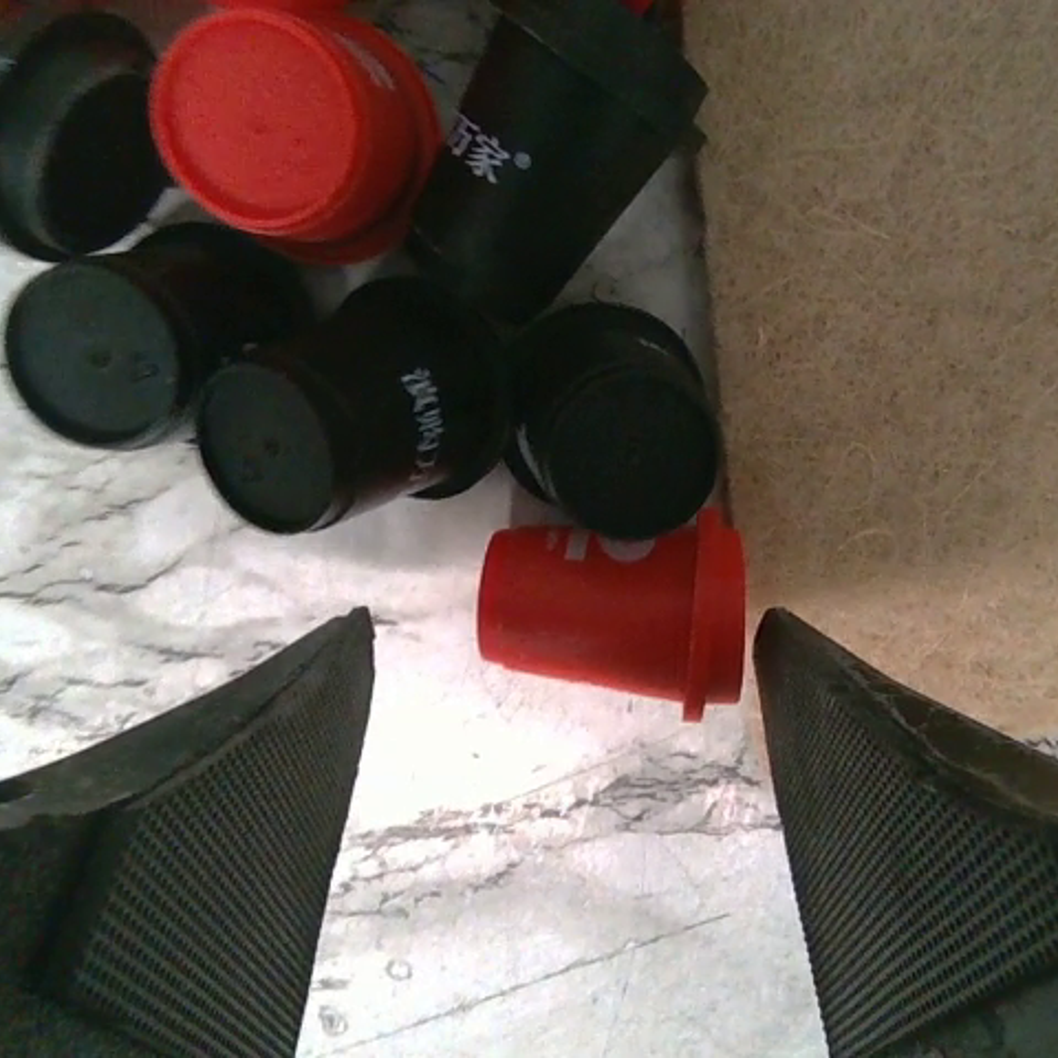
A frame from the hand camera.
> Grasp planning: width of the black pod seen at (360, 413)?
1.1 in.
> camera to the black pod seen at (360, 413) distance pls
4.6 in.
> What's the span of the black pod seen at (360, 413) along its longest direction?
1.8 in.
